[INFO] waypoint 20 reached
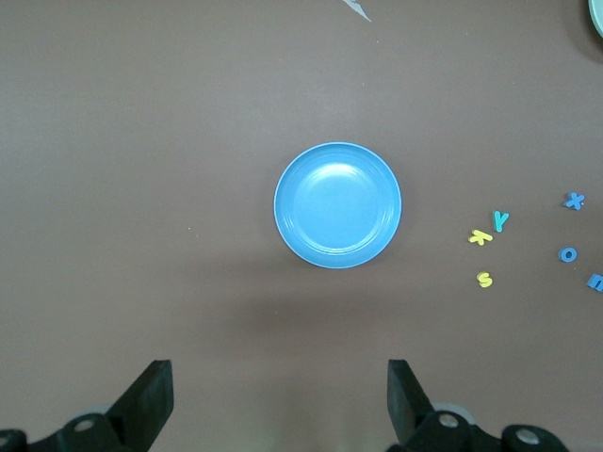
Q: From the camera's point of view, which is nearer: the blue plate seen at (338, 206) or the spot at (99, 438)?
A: The spot at (99, 438)
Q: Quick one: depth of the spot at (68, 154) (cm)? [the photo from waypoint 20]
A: 58.2cm
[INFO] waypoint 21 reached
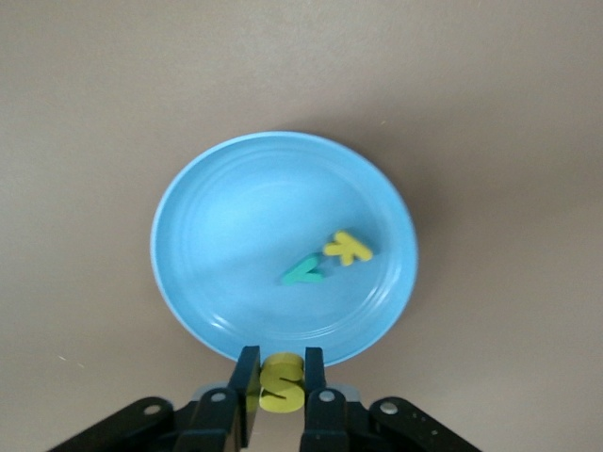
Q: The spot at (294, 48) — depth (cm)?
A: 24.5cm
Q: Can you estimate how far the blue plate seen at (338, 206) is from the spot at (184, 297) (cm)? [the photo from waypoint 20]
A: 30.0cm
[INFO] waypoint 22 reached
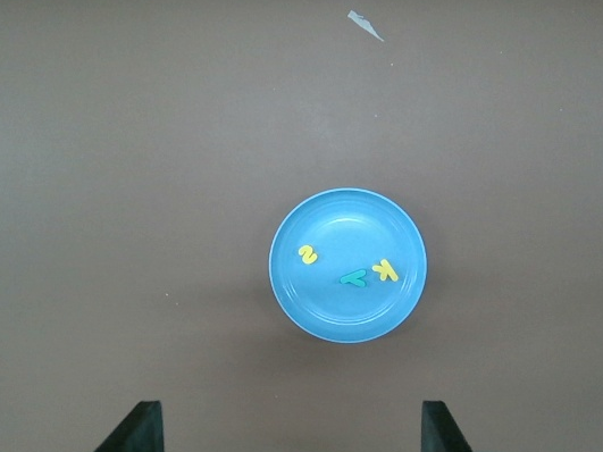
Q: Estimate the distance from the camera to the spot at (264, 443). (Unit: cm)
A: 59.7cm
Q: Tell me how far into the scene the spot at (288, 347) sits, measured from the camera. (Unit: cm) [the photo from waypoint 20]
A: 62.9cm
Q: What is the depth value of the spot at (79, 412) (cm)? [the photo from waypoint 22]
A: 61.2cm
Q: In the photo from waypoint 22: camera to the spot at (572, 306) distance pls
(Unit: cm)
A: 55.7cm
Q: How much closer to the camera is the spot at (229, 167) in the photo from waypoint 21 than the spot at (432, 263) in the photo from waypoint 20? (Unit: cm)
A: 34.4cm
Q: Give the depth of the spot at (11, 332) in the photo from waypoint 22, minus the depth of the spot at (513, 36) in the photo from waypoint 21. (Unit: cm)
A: 37.2cm
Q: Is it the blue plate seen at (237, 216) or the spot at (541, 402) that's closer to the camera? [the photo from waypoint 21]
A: The blue plate seen at (237, 216)
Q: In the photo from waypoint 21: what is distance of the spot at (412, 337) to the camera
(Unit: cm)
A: 32.3cm
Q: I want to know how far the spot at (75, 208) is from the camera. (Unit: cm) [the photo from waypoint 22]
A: 59.3cm
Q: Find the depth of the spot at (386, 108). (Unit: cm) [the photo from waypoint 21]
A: 25.6cm
